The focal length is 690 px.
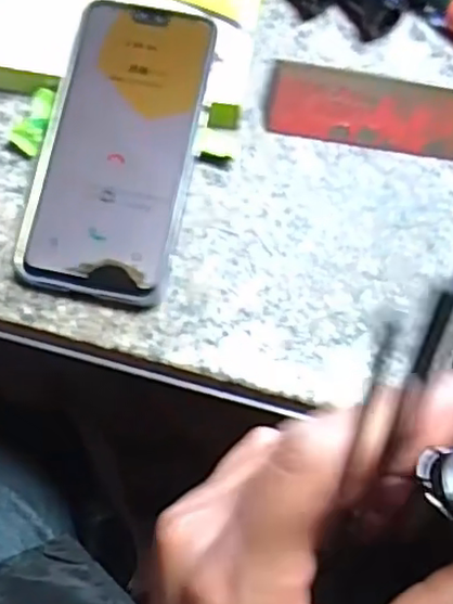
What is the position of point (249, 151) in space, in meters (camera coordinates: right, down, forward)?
(0.012, -0.082, 0.389)

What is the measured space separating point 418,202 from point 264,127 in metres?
0.093

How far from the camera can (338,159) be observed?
0.391 m

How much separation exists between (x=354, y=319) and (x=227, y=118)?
132 millimetres

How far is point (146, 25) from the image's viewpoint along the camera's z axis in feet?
1.226

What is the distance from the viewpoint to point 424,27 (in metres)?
0.437

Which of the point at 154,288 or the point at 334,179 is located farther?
the point at 334,179

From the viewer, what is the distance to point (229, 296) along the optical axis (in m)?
0.351

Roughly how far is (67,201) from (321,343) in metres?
0.144

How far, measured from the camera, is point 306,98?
1.286ft

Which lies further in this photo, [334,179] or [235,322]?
[334,179]

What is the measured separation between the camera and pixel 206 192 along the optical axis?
0.375 m

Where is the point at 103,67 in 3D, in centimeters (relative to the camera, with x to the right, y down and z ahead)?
(-6.4, -12.1, 36.7)

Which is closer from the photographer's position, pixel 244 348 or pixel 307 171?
pixel 244 348

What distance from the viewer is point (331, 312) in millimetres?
351

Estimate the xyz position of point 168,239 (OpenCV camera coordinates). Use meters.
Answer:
(-0.029, -0.031, 0.344)

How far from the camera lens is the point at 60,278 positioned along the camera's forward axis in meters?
0.337

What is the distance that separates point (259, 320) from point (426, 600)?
0.638 ft

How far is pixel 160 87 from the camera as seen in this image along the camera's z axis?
36.6 centimetres

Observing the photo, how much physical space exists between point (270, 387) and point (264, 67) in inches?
7.56

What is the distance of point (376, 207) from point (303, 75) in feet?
0.270
